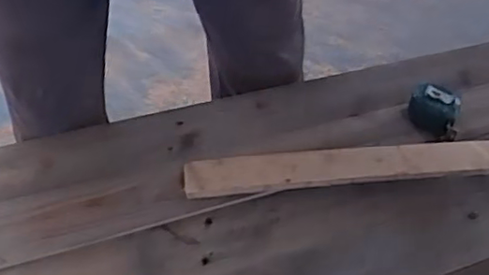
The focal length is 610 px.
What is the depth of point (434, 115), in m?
0.765
